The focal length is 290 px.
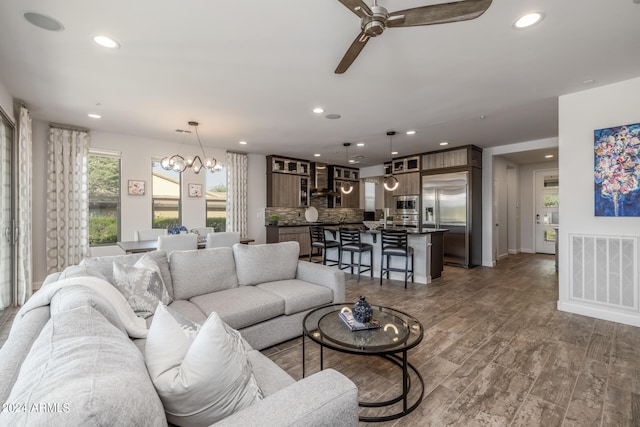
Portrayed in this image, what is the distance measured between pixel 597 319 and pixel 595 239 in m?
0.94

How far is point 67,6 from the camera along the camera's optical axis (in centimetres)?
204

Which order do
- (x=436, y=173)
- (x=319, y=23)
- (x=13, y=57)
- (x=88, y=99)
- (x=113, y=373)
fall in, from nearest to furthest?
(x=113, y=373) < (x=319, y=23) < (x=13, y=57) < (x=88, y=99) < (x=436, y=173)

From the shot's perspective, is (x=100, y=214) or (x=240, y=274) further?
(x=100, y=214)

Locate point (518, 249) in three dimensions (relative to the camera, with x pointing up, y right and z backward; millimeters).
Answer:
(-1042, 5745, -8320)

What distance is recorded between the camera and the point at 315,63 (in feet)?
9.27

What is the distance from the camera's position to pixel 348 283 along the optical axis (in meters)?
4.98

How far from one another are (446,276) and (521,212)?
4.68 metres

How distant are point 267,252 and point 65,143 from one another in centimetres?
433

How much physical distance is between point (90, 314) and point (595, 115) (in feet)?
16.5

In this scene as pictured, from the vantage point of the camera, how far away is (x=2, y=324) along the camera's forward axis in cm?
333

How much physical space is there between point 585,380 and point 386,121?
3841mm

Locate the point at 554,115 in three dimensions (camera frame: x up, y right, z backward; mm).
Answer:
(1486, 3556, -4359)

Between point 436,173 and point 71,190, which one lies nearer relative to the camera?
point 71,190

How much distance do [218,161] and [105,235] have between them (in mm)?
2638

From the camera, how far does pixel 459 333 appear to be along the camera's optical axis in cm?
299

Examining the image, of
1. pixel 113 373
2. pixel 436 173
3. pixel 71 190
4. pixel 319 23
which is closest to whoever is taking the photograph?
pixel 113 373

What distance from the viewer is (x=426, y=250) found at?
5.00 meters

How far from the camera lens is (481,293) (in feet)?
14.5

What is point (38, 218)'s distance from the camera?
4.68 metres

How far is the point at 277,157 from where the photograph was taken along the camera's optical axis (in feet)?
24.7

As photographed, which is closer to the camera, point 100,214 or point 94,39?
point 94,39

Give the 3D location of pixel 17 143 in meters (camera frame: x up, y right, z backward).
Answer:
(0.94, -4.07, -3.87)
